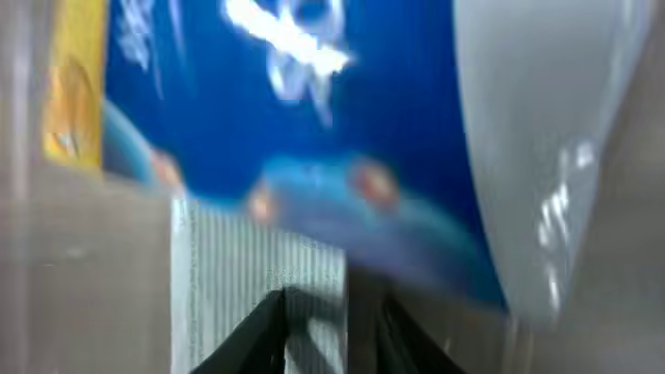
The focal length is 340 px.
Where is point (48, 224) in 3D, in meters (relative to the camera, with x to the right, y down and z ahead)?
(-0.109, 0.014, 0.127)

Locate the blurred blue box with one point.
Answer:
(311,114)

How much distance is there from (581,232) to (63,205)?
0.191m

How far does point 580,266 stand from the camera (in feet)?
0.388

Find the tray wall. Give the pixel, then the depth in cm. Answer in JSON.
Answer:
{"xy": [629, 229], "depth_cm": 11.7}

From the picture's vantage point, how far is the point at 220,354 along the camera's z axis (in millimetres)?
60

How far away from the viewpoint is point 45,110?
0.125 meters

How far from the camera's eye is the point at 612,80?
11.6 cm

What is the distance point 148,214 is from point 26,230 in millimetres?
49

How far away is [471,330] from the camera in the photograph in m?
0.121

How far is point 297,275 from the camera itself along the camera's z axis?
0.344 feet

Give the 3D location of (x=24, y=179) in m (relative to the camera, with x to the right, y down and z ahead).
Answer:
(-0.118, -0.003, 0.127)

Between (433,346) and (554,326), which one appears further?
(554,326)

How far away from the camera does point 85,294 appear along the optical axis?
5.04 inches

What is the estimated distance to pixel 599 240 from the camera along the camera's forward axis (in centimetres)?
11.7

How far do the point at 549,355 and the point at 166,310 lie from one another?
0.465ft

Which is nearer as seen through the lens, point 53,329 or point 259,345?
point 259,345
